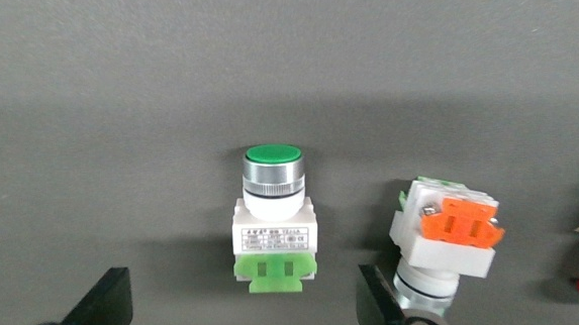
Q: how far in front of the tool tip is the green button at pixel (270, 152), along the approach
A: 1.7 cm
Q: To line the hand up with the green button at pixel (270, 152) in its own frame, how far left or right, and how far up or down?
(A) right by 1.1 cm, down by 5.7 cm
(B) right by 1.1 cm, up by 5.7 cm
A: (B) right by 1.1 cm, up by 5.7 cm
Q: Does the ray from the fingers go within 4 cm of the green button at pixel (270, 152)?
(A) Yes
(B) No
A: (B) No
